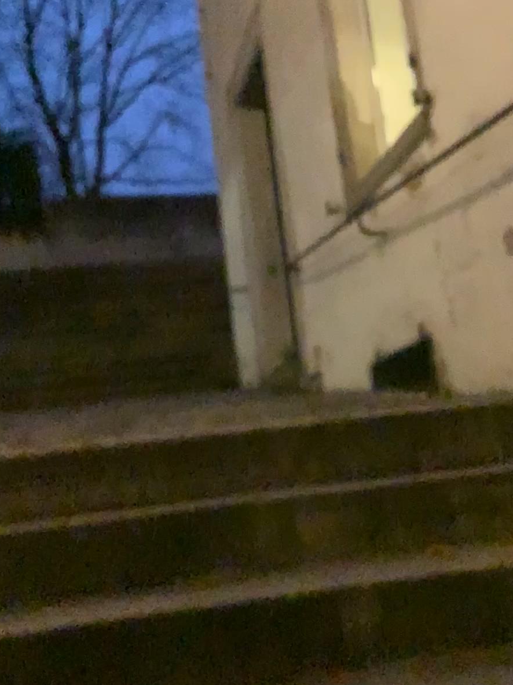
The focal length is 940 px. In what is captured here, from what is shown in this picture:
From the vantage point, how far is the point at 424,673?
1641 mm

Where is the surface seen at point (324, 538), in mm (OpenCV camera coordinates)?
(148, 427, 2020)

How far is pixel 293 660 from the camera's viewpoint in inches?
67.7

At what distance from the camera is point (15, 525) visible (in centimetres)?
215

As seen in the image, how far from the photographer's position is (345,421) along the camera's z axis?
2.49 m

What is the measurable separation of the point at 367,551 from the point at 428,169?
81.2 inches

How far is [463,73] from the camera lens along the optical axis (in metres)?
3.27

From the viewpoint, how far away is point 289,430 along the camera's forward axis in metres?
2.49

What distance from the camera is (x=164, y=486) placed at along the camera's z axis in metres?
2.25

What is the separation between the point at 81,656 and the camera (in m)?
1.69

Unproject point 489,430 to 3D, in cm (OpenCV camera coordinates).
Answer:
(62, 23, 244)

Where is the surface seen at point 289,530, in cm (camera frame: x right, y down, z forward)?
(7, 41, 205)

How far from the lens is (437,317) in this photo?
144 inches
